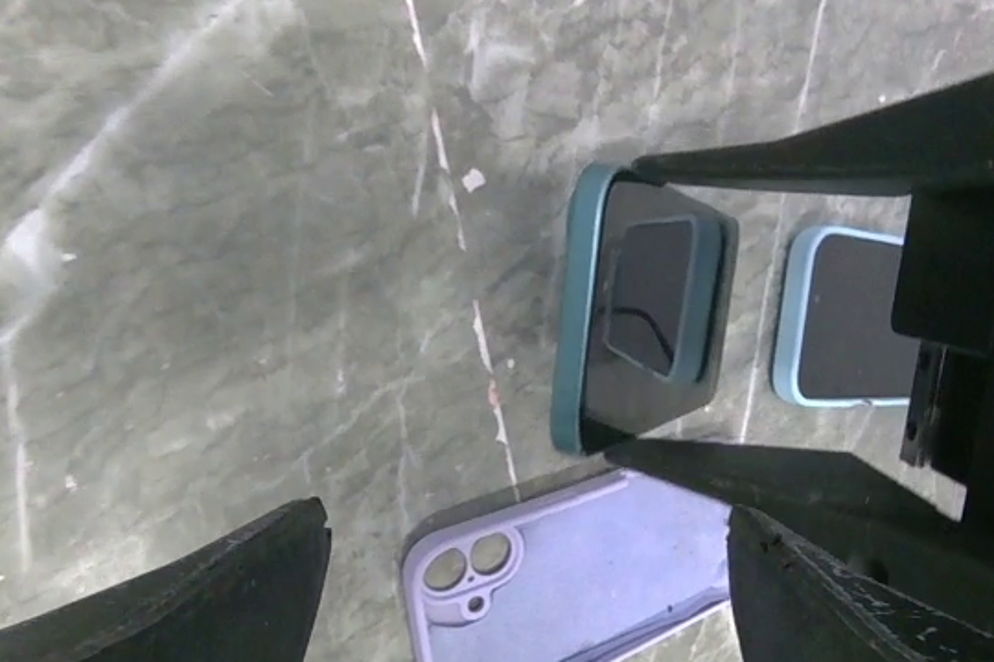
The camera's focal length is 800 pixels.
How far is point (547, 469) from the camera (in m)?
0.29
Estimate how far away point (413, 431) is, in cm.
25.6
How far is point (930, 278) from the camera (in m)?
0.20
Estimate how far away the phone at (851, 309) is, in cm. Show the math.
Physical size ~ 7.5 cm
Endpoints: (839, 405), (861, 230)
Apparent size = sqrt((861 - 839)**2 + (405 - 230)**2) = 176 px
Distance = focal length * physical size / apparent size = 800 * 7.5 / 176 = 34.1 cm
